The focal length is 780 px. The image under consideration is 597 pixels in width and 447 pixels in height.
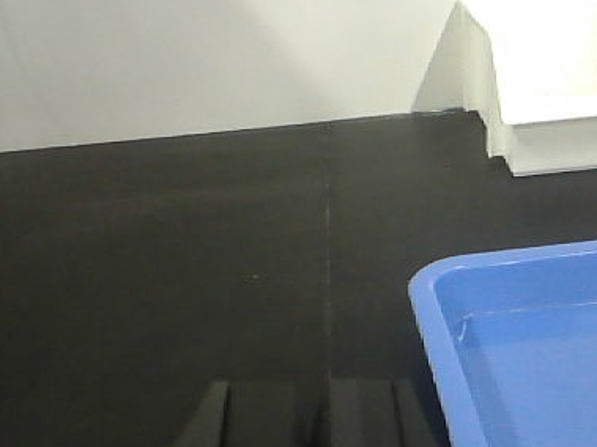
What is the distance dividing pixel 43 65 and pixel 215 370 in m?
0.508

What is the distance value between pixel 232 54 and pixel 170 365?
17.37 inches

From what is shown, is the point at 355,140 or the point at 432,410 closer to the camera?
the point at 432,410

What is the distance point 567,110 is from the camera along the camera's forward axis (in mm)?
587

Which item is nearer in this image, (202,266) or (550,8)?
(202,266)

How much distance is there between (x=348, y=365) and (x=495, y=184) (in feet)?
0.846

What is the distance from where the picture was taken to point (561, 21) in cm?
73.2

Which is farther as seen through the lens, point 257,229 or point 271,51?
point 271,51

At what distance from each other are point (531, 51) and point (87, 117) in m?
0.458

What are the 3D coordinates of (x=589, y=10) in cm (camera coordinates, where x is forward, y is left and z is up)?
(72.6, -27.0, 19.8)

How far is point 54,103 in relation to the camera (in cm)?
83.3

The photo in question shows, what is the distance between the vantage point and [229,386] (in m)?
0.107

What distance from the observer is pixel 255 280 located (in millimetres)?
515

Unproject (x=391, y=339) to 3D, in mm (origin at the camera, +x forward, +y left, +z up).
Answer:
(431, -52, -65)

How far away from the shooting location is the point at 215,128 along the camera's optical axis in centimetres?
83.5

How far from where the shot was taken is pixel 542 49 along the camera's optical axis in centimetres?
73.4

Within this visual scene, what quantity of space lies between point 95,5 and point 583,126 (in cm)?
47.6

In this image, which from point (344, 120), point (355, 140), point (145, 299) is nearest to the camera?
point (145, 299)

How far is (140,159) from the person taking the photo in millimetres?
783

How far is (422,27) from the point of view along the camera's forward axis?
0.775m

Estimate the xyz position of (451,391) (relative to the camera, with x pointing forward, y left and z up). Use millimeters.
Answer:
(337, -66, -73)

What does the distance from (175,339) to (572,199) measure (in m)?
0.308

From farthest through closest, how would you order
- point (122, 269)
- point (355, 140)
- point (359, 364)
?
1. point (355, 140)
2. point (122, 269)
3. point (359, 364)
